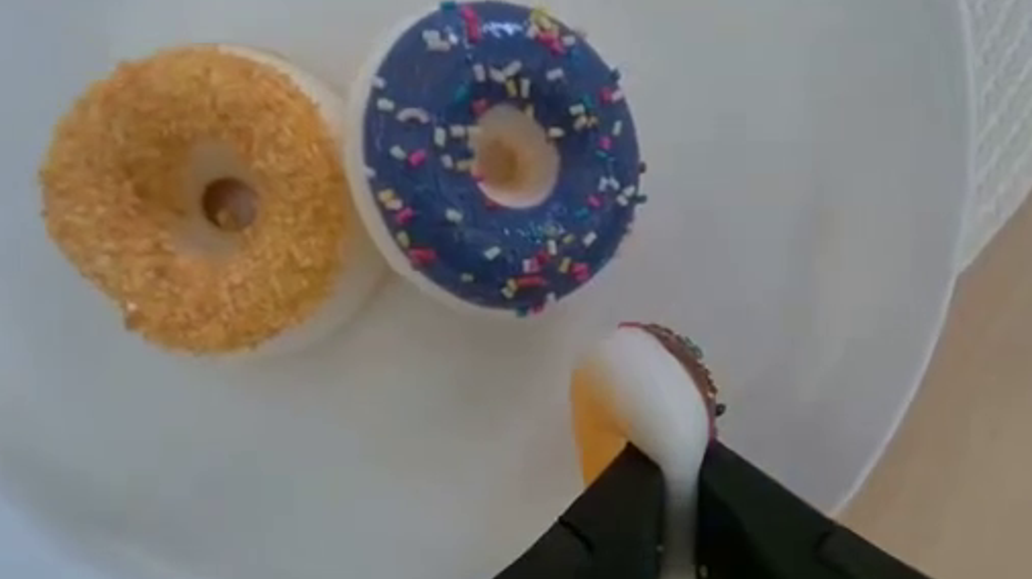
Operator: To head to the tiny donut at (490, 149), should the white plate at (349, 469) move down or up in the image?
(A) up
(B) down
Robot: (A)
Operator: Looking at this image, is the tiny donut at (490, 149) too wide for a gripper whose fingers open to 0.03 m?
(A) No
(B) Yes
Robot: (B)
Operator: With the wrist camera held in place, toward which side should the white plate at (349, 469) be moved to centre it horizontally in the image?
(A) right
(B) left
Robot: (A)
